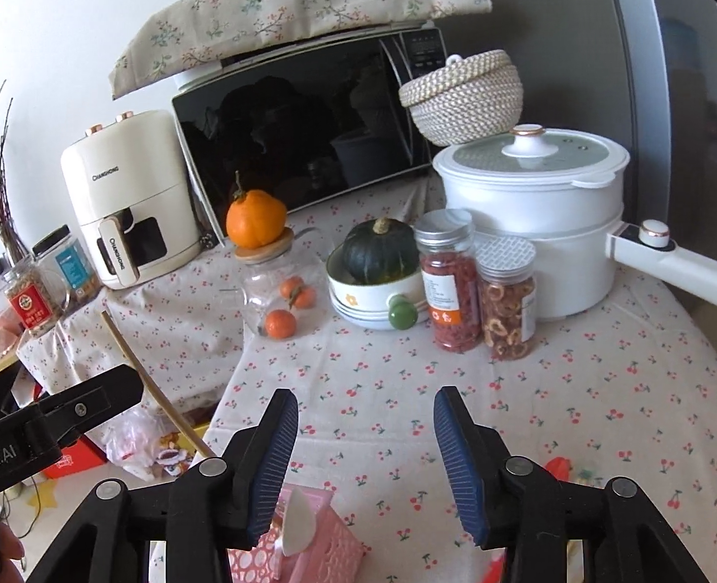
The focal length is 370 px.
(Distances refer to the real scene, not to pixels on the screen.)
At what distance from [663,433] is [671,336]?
13.7 cm

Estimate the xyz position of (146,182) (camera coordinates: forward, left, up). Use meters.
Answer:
(0.533, 0.362, 0.186)

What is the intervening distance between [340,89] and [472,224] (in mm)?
338

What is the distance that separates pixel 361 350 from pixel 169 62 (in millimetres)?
464

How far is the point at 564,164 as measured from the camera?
315 millimetres

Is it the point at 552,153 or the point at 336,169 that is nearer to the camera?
the point at 552,153

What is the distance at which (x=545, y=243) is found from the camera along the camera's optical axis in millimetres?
327

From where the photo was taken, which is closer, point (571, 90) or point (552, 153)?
point (552, 153)

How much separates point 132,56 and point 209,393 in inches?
23.58

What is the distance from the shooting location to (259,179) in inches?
21.17

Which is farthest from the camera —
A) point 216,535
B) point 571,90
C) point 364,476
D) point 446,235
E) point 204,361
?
point 204,361

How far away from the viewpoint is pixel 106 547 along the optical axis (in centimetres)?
3.9

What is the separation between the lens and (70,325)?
1.783 feet

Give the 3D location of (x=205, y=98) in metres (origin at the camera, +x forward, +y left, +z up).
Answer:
(0.450, 0.224, 0.282)

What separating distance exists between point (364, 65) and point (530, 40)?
0.332 m

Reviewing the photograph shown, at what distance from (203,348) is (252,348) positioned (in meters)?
0.204

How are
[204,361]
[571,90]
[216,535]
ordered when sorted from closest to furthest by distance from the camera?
1. [216,535]
2. [571,90]
3. [204,361]

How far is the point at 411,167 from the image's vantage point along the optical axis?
1.995 feet

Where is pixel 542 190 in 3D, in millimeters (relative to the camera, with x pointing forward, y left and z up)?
(297, -167, 93)

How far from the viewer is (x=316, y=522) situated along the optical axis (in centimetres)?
17.7

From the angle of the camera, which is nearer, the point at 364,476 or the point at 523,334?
the point at 364,476

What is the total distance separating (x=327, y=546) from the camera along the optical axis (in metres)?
0.183

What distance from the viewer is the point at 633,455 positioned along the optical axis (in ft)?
0.741
